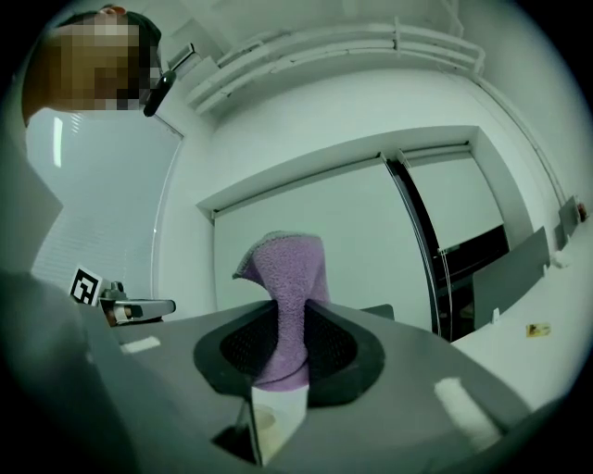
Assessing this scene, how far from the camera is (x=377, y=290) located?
0.582m

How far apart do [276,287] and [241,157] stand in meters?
1.070

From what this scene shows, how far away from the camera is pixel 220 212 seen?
3.439ft

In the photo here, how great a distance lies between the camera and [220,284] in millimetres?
890

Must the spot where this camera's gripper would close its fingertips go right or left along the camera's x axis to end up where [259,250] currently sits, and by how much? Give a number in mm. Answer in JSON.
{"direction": "left", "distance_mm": 19}

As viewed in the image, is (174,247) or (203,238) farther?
(203,238)

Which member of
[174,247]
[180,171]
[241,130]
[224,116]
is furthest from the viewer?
[224,116]

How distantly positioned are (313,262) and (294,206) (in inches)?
29.69

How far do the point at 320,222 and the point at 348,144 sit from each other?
46.5cm

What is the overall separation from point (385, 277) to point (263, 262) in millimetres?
689

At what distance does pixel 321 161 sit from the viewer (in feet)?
2.516

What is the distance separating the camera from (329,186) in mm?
784

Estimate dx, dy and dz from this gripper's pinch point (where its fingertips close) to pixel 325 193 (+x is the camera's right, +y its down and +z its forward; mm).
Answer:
(189, -293, 676)

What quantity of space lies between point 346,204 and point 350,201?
26 millimetres

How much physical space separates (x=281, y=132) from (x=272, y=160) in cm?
25.9

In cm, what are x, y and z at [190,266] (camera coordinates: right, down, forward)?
(-69.9, 21.5, 80.9)

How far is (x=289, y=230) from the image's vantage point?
80.3 centimetres

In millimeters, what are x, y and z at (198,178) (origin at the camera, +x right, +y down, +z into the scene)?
(-813, -480, 1015)

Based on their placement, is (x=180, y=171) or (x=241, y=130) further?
(x=241, y=130)

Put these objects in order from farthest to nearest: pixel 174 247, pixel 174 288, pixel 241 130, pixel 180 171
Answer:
pixel 241 130 → pixel 180 171 → pixel 174 247 → pixel 174 288

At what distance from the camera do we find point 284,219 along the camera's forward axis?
32.70 inches

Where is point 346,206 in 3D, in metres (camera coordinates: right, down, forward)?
(0.285, -0.148, 0.723)

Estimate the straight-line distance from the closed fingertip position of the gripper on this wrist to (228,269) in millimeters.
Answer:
920

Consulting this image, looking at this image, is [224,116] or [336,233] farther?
[224,116]

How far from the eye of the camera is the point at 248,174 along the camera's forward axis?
82.3 centimetres

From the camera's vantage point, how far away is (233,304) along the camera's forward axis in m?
0.816

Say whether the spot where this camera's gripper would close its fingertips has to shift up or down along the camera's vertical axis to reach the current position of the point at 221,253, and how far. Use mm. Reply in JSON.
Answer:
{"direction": "down", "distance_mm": 84}
